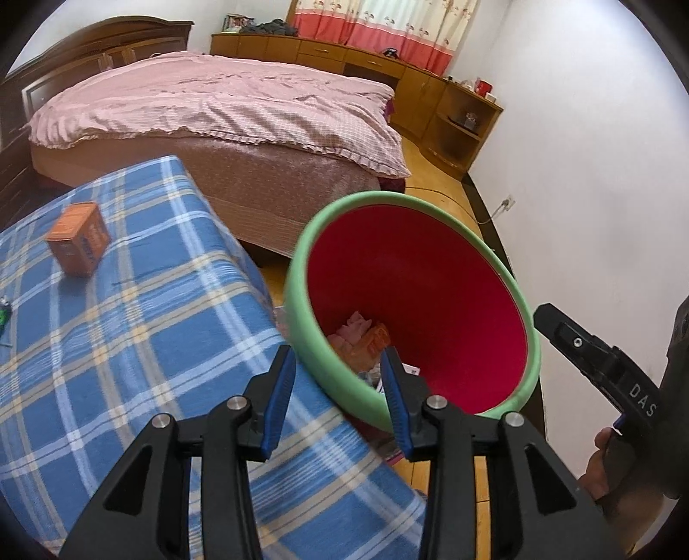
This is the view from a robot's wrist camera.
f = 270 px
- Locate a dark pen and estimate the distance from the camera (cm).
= not in view
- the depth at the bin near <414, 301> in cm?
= 37.4
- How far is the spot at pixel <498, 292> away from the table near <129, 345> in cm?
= 35.1
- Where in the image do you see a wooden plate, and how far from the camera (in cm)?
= not in this picture
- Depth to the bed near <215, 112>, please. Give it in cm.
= 56.2
